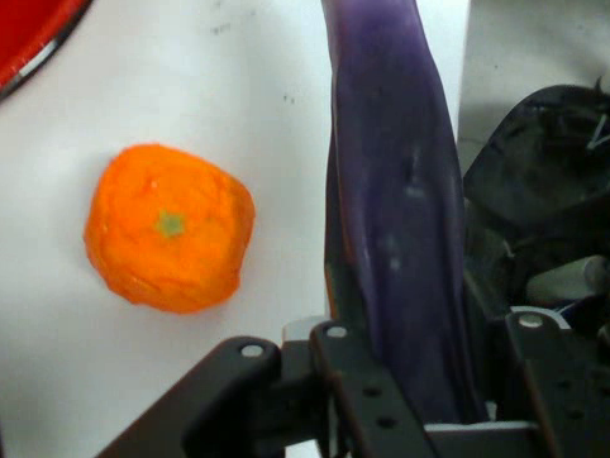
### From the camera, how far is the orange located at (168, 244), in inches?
10.1

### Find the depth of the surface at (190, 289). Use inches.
10.4

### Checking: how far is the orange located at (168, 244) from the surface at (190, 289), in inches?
0.7

